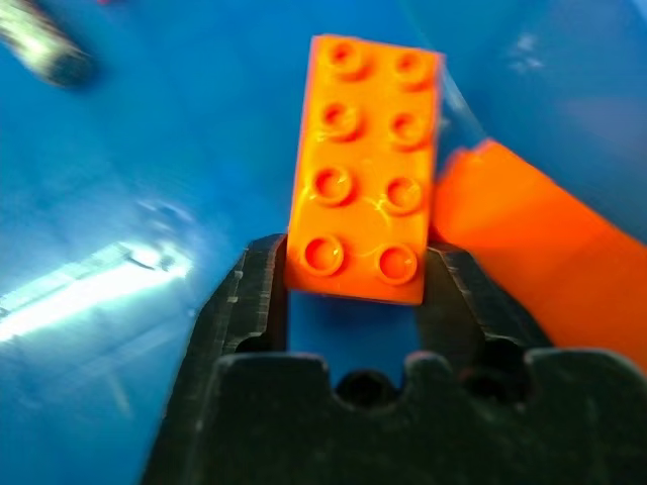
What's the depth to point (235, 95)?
approx. 12.3 cm
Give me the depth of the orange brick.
approx. 9.5 cm
